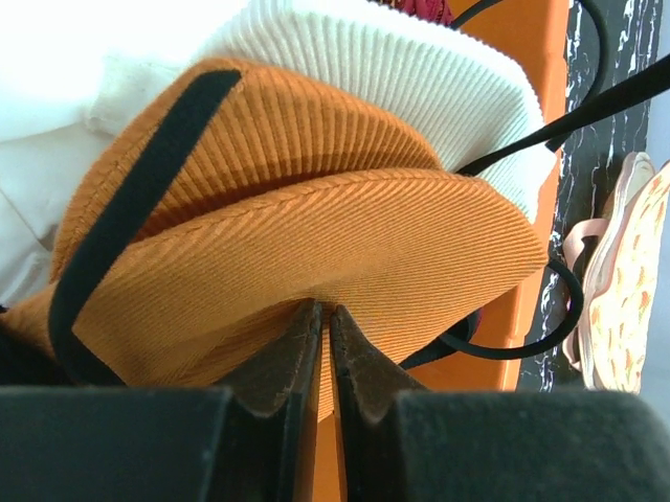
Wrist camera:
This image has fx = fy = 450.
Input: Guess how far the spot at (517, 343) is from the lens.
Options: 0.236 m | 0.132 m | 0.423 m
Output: 0.236 m
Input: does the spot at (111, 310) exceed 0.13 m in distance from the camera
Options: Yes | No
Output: No
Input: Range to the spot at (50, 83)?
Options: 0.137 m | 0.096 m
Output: 0.096 m
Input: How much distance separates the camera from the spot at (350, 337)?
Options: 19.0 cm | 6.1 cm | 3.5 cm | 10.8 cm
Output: 10.8 cm
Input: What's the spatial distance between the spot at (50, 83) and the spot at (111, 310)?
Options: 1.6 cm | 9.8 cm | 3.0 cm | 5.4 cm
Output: 5.4 cm
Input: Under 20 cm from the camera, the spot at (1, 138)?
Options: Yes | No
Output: Yes
